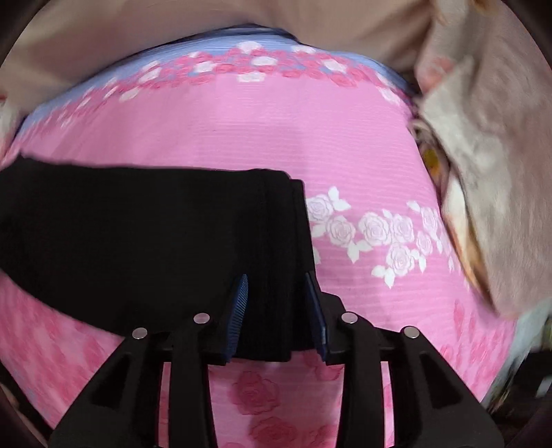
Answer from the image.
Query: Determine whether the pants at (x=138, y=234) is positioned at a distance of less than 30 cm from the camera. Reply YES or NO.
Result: YES
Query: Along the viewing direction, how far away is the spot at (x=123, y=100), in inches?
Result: 9.6 in
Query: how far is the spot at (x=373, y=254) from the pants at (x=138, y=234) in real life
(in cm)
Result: 18.0 cm
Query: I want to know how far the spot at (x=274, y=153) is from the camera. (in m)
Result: 0.182 m
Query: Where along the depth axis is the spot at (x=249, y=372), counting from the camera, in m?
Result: 0.110 m
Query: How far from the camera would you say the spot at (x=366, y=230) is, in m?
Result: 0.151 m
